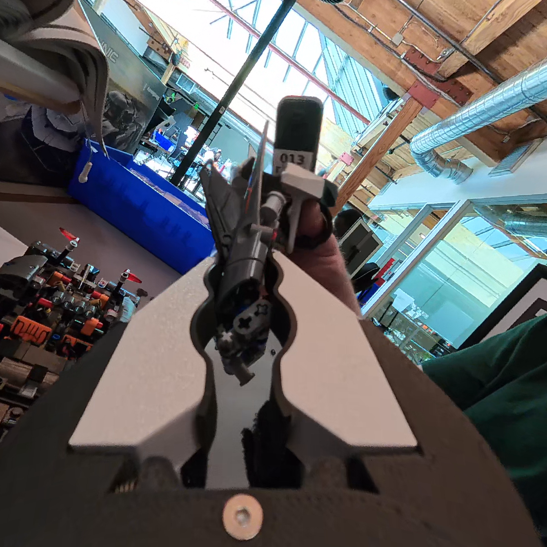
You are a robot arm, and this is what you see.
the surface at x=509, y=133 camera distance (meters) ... 4.20
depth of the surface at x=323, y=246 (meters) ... 0.30
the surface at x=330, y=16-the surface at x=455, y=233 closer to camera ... surface at x=330, y=16
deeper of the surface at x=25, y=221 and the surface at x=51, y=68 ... surface at x=25, y=221
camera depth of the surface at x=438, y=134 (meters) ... 3.85
